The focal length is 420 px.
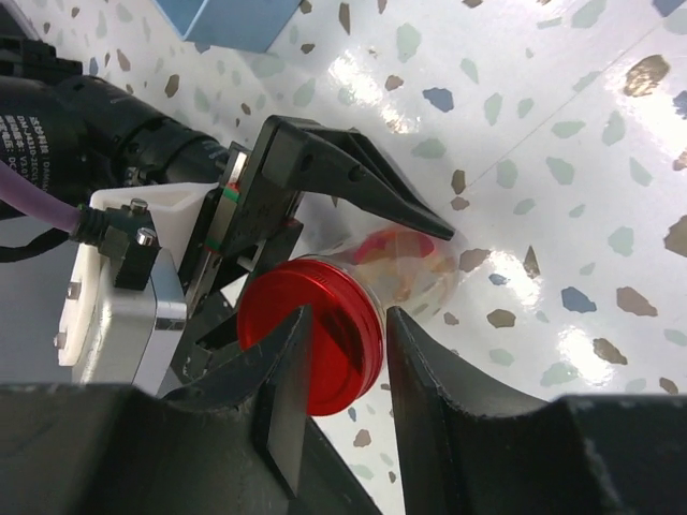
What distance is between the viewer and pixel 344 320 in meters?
0.15

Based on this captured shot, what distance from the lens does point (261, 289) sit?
0.17m

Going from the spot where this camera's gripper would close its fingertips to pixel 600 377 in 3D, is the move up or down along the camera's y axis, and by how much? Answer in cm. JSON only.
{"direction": "down", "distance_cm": 4.5}

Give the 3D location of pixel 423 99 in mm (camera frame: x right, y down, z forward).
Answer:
(41, -95, 242)

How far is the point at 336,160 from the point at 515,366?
168mm

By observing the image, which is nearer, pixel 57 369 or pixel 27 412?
pixel 27 412

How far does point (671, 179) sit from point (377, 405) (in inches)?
8.90

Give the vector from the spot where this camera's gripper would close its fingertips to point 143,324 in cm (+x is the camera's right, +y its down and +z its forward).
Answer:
(-5.9, 0.0, -2.9)

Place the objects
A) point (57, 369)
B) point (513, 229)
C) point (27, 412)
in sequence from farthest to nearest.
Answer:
point (57, 369) → point (513, 229) → point (27, 412)

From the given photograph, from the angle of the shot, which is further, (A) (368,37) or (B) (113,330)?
(A) (368,37)

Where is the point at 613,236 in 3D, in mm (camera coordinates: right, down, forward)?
(133, -14, 213)

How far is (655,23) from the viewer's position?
0.19 m

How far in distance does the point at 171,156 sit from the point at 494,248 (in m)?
0.18

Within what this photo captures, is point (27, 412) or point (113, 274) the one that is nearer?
point (27, 412)

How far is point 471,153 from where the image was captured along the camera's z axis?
237 millimetres

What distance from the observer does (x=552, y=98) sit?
0.21m

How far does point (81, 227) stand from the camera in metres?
0.11

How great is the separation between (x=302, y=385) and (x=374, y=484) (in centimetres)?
26.0

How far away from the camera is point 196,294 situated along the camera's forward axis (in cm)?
18.9

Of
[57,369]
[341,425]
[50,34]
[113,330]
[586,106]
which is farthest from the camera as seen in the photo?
[57,369]

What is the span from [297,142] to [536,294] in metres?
0.16

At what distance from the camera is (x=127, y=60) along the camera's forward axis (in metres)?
0.35

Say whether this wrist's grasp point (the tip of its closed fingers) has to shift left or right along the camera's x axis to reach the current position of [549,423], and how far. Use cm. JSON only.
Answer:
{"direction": "right", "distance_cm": 1.7}

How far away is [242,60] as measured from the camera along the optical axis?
0.968 feet

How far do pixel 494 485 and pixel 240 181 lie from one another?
0.15 meters

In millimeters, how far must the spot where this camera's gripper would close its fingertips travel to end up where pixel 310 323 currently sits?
19

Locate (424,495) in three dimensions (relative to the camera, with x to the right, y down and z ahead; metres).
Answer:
(0.013, 0.040, 0.072)
